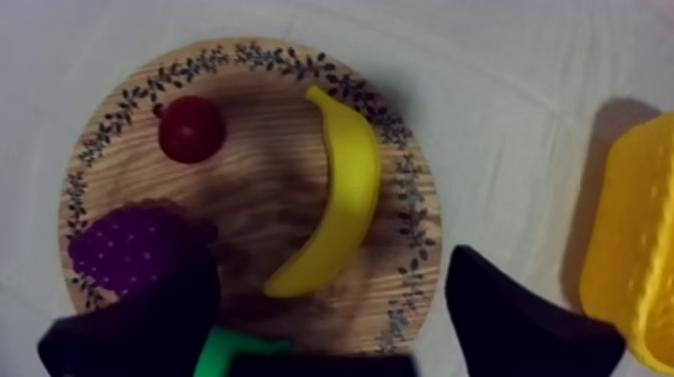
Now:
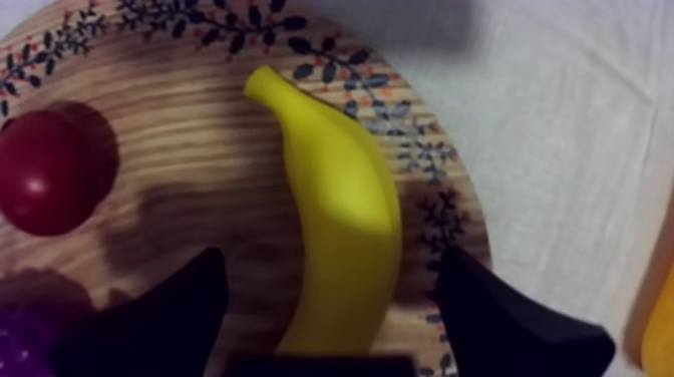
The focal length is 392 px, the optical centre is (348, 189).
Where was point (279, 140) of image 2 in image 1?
[320, 123]
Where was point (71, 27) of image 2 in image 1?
[206, 58]
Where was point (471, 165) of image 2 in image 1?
[425, 146]
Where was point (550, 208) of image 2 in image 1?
[479, 175]
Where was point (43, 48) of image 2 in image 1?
[186, 67]
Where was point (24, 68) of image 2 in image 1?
[171, 76]
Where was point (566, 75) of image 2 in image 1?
[485, 96]
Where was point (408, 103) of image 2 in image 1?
[386, 108]
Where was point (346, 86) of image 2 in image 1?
[354, 99]
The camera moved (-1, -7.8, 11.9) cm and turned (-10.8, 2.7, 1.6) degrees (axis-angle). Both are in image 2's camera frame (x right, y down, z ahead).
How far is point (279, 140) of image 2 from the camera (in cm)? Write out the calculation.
Match in image 1: (320, 123)
Lens distortion: small
Without the rotation = (320, 123) rotated by (10.8, -2.7, -1.6) degrees = (296, 44)
Disparity in y = 44 − 140 = -96 px
Pixels from centre = 44 − 189 = -145 px
Depth = (focal length × move down − pixels from centre × move ahead) ÷ disparity = (392 × (-7.8) − (-145) × 11.9) ÷ (-96) = (-3057.6 − (-1725.5)) ÷ (-96) = -1332.1 ÷ (-96) = 13.9 cm
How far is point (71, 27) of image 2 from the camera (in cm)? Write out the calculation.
Match in image 1: (206, 58)
Lens distortion: too large to triangulate
Depth by eye ≈ 11.8 cm
